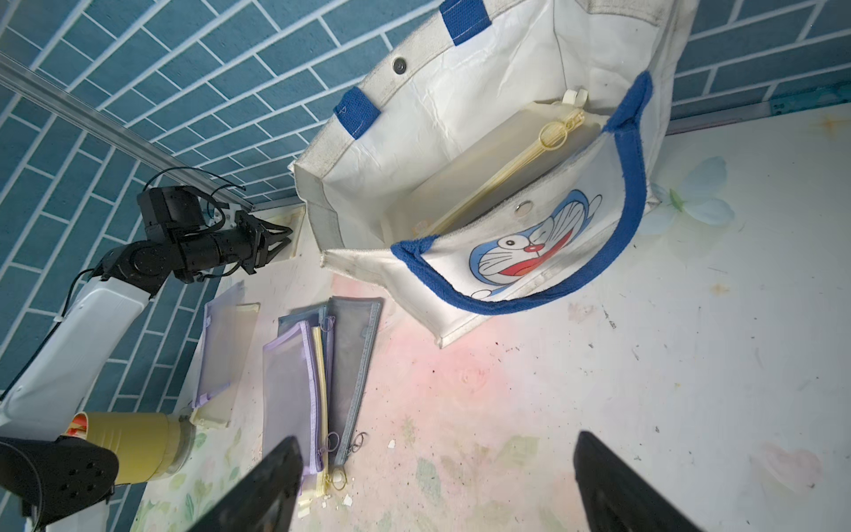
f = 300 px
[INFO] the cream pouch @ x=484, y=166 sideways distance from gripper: Right by 5.9 centimeters
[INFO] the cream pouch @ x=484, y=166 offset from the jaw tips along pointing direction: 28.7 centimeters
